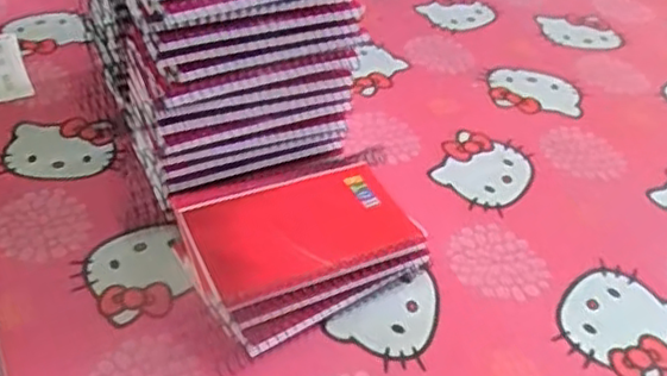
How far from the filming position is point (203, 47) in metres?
0.431

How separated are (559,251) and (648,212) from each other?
91 millimetres

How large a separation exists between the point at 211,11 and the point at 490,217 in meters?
0.246

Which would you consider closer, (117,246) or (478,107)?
(117,246)

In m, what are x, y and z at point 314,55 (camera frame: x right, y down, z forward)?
(-0.012, -0.085, 0.473)

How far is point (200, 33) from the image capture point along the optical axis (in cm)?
42.3

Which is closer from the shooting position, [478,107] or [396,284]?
[396,284]

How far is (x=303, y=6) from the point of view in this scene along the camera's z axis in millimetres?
446

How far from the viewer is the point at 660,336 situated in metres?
0.464

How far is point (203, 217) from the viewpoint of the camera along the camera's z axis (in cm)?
45.9

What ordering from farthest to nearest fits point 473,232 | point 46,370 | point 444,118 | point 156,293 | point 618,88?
point 618,88 → point 444,118 → point 473,232 → point 156,293 → point 46,370

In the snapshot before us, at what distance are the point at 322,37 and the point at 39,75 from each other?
0.938 feet

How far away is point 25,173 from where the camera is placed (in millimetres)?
529

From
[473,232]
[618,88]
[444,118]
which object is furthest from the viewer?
[618,88]

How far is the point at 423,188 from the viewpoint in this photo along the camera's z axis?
54.6 centimetres

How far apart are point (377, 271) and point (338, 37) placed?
0.149 m

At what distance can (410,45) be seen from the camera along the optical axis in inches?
27.88

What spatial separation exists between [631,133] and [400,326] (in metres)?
0.300

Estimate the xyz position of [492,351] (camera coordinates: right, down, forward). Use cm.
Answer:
(9.2, 9.5, 44.4)

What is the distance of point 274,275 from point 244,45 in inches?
5.39

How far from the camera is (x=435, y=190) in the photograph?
1.805 ft

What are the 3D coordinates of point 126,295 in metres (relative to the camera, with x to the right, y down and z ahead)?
(-0.124, 0.064, 0.451)

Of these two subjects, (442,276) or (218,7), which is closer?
(218,7)
